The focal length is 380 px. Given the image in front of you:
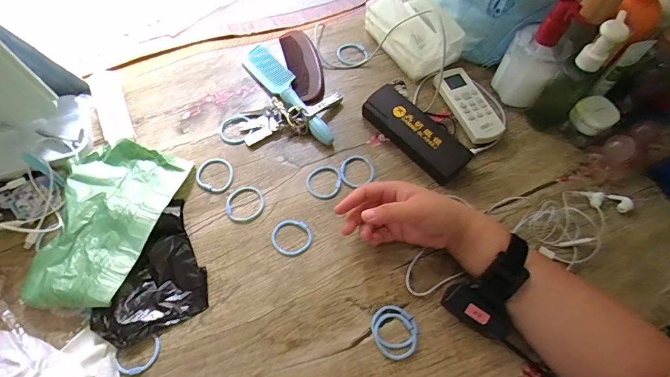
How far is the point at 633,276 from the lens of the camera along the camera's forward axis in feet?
1.530

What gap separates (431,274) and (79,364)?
40.4 centimetres

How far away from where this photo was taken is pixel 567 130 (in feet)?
1.783

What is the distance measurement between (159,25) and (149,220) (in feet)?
1.931

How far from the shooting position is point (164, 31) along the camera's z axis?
33.04 inches

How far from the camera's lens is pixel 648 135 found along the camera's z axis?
0.483 meters

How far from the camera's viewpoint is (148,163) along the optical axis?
50.6 cm

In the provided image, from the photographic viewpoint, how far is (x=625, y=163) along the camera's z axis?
49.6 cm

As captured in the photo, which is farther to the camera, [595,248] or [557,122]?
[557,122]

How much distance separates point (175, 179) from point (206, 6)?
0.613 metres

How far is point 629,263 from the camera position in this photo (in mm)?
474

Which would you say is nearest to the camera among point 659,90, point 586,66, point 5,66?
point 5,66

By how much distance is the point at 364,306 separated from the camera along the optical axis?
1.457ft

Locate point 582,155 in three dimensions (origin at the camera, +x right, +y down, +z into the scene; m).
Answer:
(0.339, -0.045, 0.526)

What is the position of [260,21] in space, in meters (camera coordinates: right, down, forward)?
(-0.177, -0.397, 0.912)

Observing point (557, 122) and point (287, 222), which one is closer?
point (287, 222)

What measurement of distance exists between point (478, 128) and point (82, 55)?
0.797 meters

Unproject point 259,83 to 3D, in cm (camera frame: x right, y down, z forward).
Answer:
(-11.6, -16.1, 58.9)

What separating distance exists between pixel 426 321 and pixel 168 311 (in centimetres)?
29.2

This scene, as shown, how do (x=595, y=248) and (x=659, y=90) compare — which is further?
(x=659, y=90)

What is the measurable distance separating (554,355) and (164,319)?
41.7cm

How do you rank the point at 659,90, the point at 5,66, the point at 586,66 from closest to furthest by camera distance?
the point at 5,66
the point at 586,66
the point at 659,90

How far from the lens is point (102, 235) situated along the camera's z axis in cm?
45.0
